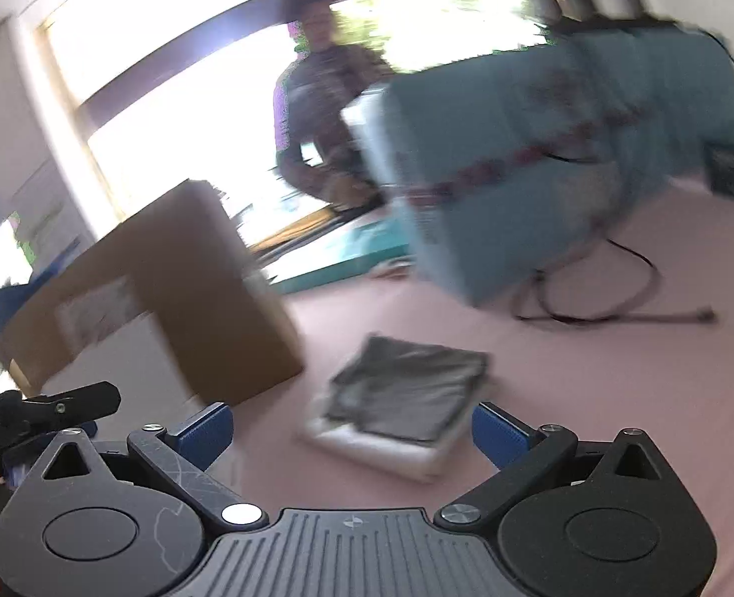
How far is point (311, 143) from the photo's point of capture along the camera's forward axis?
1.07 m

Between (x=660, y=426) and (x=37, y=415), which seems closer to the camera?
(x=37, y=415)

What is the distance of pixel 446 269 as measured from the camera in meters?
0.47

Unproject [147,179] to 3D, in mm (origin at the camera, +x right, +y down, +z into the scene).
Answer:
(-1856, -1047, 2692)

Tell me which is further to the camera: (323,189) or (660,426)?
(323,189)

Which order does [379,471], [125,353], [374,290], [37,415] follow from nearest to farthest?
[37,415] → [379,471] → [125,353] → [374,290]

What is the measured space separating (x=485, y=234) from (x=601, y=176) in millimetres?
233

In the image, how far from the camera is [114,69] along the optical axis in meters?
2.15

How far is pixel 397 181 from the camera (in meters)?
0.45

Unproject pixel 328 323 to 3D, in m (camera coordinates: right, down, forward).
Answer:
(-0.060, 0.039, 0.588)

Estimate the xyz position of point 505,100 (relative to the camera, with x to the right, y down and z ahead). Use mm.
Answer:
(170, -243, 389)

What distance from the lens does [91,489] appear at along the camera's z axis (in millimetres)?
50

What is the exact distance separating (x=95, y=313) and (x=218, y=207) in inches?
8.60

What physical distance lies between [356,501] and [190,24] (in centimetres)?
346.9

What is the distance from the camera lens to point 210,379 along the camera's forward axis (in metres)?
0.47

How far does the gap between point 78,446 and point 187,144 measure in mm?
3283

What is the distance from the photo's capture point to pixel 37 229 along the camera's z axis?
4.270 feet

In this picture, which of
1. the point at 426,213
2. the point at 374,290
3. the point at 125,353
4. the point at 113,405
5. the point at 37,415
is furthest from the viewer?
the point at 374,290

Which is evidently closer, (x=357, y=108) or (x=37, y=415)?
(x=37, y=415)

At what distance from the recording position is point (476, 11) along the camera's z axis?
274.4 centimetres

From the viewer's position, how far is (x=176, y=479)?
62 millimetres

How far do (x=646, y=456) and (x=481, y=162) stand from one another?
400mm

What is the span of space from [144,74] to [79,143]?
55.49 inches
